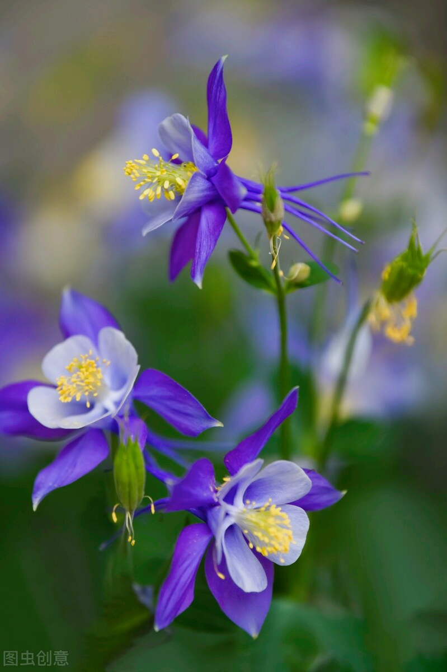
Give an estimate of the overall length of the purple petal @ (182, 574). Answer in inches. Roughly 1.1 in at its longest.
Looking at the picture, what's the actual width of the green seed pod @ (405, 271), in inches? Maybe 0.4 in.
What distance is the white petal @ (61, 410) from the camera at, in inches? Roughly 10.7 in from the viewpoint.
